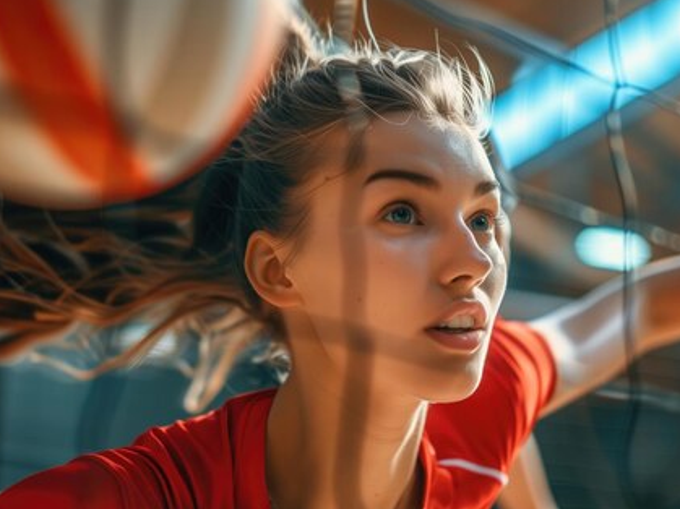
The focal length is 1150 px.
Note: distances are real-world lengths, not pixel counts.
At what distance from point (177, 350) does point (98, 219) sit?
0.20m

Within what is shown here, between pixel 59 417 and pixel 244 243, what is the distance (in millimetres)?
2251

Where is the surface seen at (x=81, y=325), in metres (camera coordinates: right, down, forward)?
(-0.25, 0.07, 1.14)

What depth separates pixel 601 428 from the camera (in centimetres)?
424

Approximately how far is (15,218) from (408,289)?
43cm

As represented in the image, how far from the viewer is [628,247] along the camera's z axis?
3.68ft

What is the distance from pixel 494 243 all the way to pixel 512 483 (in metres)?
0.48

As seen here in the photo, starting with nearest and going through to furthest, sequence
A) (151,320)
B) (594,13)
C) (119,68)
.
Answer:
1. (119,68)
2. (151,320)
3. (594,13)

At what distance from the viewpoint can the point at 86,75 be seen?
89cm

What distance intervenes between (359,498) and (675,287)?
444 mm

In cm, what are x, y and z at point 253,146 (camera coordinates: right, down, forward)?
(-7, -8, 90)

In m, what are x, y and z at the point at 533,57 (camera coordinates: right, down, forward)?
(0.58, -0.60, 3.47)

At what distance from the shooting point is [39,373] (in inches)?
117

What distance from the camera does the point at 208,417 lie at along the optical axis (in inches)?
35.1

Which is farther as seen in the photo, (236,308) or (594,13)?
(594,13)

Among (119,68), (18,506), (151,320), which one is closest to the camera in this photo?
(18,506)

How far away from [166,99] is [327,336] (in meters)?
0.24

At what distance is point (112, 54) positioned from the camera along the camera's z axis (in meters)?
0.90

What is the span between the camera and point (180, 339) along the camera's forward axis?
117 centimetres

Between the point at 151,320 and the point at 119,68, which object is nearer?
the point at 119,68

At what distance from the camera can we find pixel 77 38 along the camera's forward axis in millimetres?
889

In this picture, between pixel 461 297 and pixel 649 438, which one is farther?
pixel 649 438

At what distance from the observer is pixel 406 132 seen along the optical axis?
2.66ft
